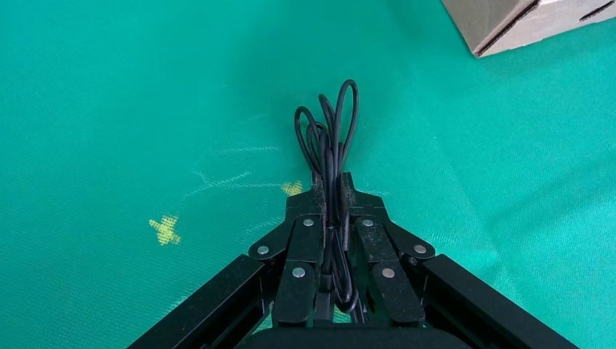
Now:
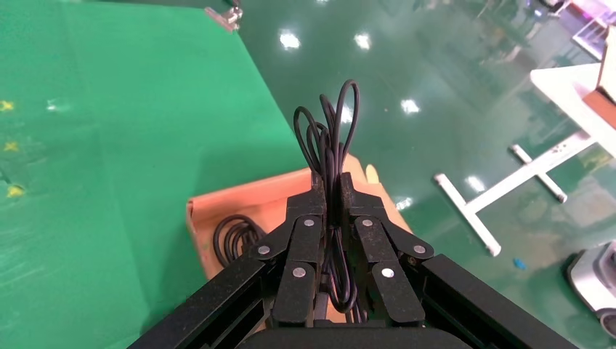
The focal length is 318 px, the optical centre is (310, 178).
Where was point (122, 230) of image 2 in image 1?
out of view
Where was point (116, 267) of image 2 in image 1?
out of view
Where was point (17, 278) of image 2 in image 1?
out of view
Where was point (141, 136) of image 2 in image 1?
out of view
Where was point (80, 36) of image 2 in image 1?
out of view
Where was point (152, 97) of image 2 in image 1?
out of view
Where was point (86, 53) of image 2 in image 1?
out of view
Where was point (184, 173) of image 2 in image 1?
out of view
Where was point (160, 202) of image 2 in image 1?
out of view
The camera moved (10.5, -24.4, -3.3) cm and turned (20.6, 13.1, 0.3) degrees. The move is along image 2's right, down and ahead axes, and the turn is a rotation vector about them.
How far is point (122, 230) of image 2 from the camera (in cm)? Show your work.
Same point in image 1: out of view, so can't triangulate
Depth by eye: about 34.6 cm
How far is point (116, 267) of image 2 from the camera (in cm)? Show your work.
Same point in image 1: out of view, so can't triangulate
Depth by eye: about 32.3 cm
